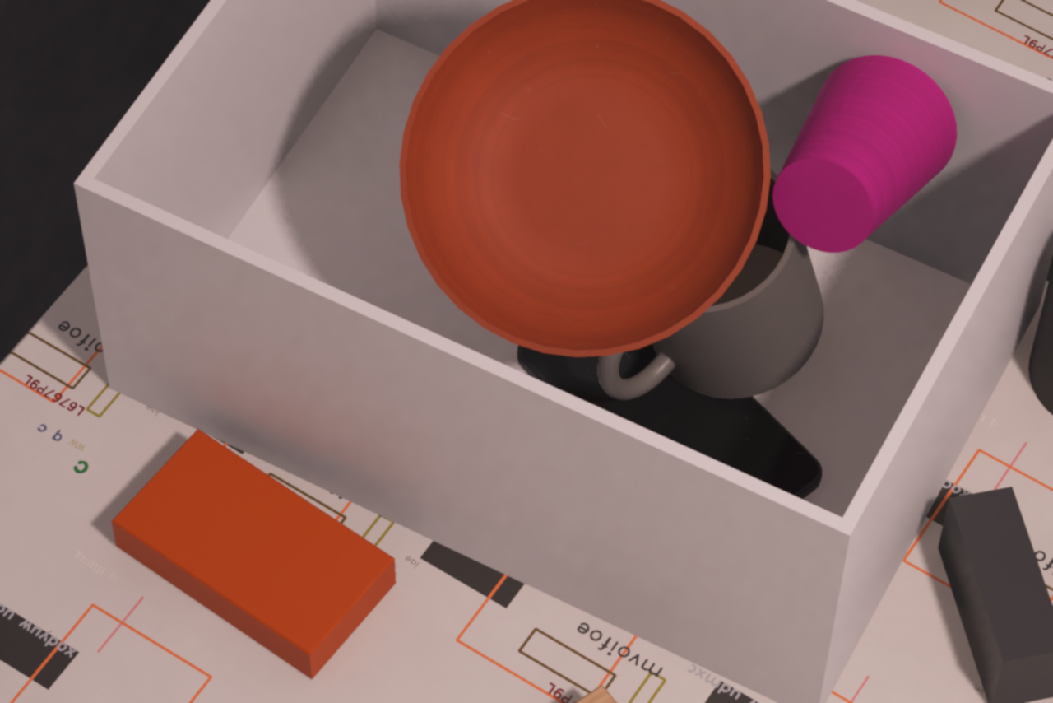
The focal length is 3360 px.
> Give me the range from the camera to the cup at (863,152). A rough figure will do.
1.5 metres.
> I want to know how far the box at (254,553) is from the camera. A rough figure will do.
1.6 metres.
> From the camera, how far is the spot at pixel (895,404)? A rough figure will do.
1.6 metres.
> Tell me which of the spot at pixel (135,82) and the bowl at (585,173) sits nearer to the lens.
The bowl at (585,173).
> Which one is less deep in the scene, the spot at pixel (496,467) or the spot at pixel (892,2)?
The spot at pixel (496,467).
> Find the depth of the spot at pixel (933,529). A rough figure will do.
1.6 metres.
